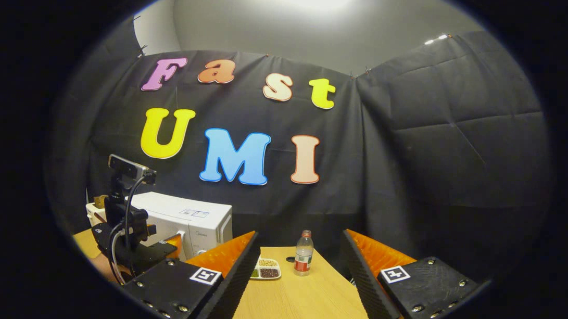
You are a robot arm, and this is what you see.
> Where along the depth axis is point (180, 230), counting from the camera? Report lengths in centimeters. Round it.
34 centimeters
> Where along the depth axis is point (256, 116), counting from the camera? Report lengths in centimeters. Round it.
87 centimeters
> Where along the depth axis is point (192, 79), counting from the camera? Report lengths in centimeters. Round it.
81 centimeters
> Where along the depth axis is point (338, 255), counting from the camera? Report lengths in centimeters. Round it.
80 centimeters
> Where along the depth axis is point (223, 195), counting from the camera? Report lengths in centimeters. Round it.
77 centimeters
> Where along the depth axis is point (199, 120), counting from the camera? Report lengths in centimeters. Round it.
79 centimeters
